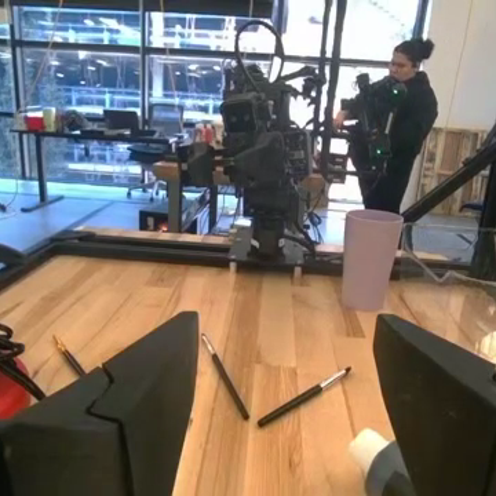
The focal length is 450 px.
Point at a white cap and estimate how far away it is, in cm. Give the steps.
Position in the image: (369, 442)
Edge pixels: (355, 462), (376, 433)
Span in pixels = sqrt((376 - 355)**2 + (462 - 433)**2) = 36 px
True span ~ 2.5 cm
Depth = focal length * true span / span in pixels = 450 * 2.5 / 36 = 31.2 cm
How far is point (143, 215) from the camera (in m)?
2.766
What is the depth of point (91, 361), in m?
0.463
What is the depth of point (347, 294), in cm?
63.2
